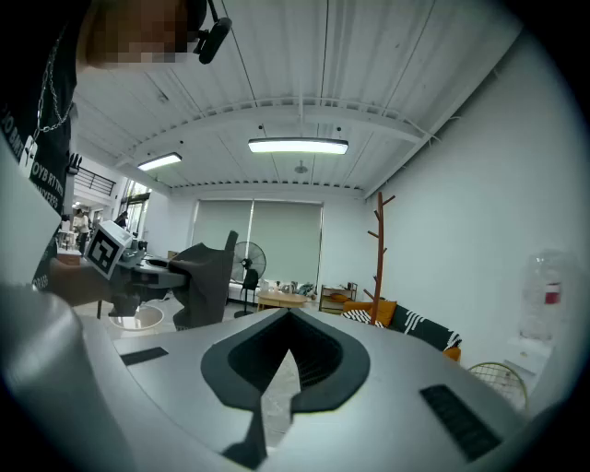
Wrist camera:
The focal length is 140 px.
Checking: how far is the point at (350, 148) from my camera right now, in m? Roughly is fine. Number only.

1.80

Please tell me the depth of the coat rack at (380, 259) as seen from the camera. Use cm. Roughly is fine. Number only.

77

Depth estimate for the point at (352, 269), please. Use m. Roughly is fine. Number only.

2.82

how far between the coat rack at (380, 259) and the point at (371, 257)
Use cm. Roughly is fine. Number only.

220

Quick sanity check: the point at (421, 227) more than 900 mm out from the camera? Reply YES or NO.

YES.

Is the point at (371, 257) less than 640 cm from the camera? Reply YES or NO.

YES.

